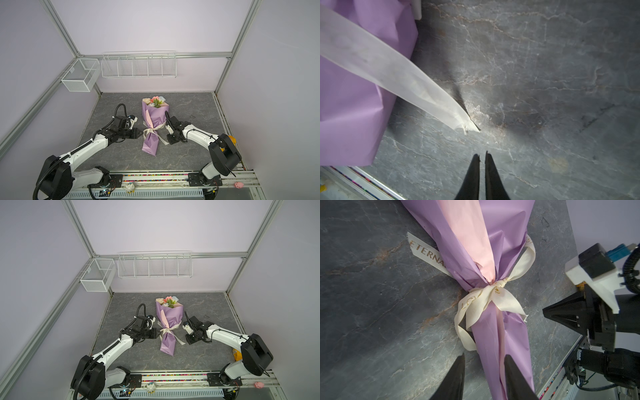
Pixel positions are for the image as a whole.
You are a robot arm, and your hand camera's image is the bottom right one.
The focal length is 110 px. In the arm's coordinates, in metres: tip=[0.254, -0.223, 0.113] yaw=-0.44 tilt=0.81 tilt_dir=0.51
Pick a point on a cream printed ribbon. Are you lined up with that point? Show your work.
Cream printed ribbon: pixel (493, 293)
Spot straight below the gripper: (447, 342)
Gap right in the image ≈ 0.041 m
Gap up in the image ≈ 0.067 m
Image right, in the arm's axes = (cos(yaw), sin(yaw)) = (cos(-0.44), sin(-0.44)) = (0.905, -0.426)
Image up, in the arm's axes = (-sin(yaw), cos(yaw)) = (0.426, 0.905)
Move = gap right * image right + gap up * image up = 0.041 * (0.905, -0.426) + 0.067 * (0.426, 0.905) = (0.066, 0.043) m
Target = tip + move = (0.254, -0.223) + (0.066, 0.043) = (0.320, -0.180) m
Distance to move = sqrt(0.066^2 + 0.043^2) = 0.079 m
Lined up (within 0.02 m)? 0.079 >= 0.02, so no
